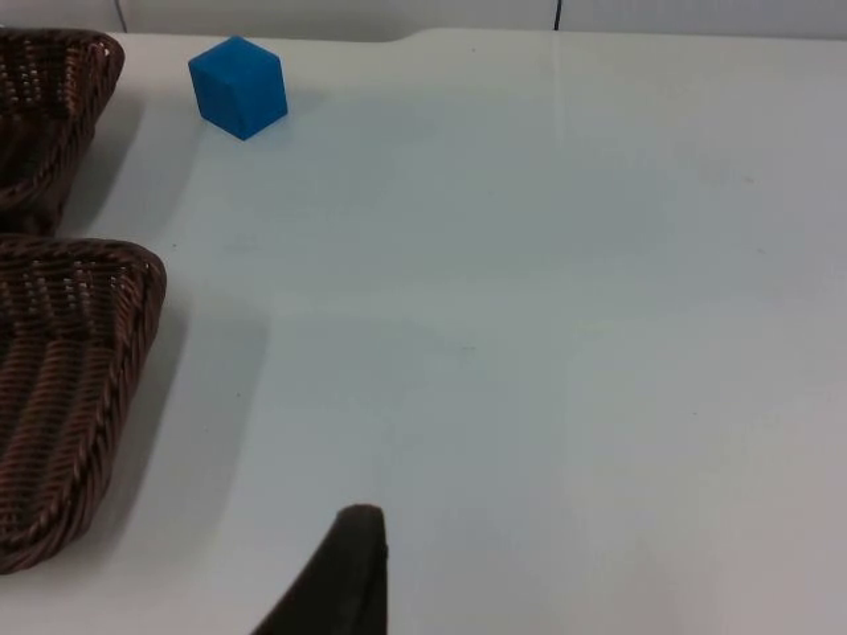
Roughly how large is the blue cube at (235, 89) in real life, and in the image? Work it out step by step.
True size ≈ 7.4 cm
Edges: (199, 109), (281, 65)
Size in pixels = √((281 - 199)² + (109 - 65)²) = 93 px
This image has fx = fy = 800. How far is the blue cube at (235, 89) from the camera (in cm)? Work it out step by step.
Distance from the camera = focal length × true size / size in pixels = 800 × 7.4 / 93 = 63.7 cm
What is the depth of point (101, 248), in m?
0.455
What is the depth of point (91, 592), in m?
0.396
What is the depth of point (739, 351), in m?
0.493
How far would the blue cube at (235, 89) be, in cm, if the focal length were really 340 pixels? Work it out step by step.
Distance from the camera = focal length × true size / size in pixels = 340 × 7.4 / 93 = 27.1 cm
